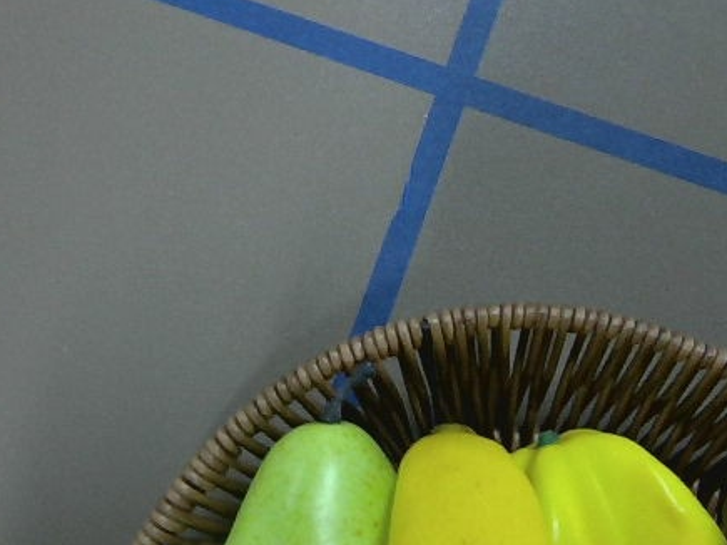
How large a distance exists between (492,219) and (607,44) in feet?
0.224

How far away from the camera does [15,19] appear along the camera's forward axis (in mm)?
256

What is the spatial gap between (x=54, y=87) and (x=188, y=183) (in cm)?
5.3

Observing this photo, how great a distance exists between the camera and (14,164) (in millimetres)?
252

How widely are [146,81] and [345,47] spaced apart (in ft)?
0.213

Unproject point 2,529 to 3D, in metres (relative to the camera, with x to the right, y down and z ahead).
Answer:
(-0.113, 0.080, 0.240)

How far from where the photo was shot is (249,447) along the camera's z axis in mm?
200

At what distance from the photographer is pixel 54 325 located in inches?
9.69

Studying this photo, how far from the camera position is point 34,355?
245mm

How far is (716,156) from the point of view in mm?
247

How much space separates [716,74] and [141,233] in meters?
0.191

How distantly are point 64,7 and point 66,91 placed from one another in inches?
1.08

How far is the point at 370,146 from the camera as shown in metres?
0.250

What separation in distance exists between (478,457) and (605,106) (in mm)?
135

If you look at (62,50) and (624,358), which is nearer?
(624,358)

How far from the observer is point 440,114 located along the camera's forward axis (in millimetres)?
250

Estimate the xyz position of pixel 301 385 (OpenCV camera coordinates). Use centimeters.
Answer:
(-1.6, 2.9, 19.9)

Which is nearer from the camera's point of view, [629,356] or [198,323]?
[629,356]

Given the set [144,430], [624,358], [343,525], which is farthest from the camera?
[144,430]

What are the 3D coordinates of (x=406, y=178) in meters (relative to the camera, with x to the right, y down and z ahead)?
(0.014, -0.030, 0.248)

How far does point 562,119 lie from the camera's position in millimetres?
249

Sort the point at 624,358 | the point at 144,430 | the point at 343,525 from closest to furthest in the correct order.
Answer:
the point at 343,525, the point at 624,358, the point at 144,430
